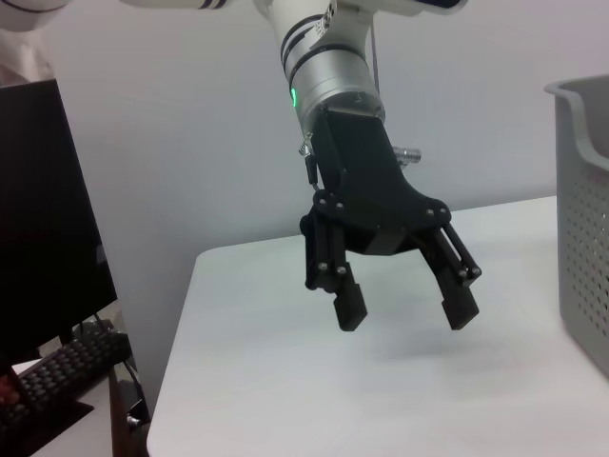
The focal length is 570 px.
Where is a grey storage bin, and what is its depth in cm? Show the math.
Position in the image: (578, 226)
Endpoints: (577, 80), (577, 340)
Size in the image = 340 - 80 = 260 px
Physical size ≈ 19.8 cm
Distance from the camera = focal length × physical size / size in the image = 570 × 19.8 / 260 = 43.4 cm
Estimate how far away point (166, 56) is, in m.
0.72
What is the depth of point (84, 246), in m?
0.88
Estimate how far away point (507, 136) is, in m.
0.78
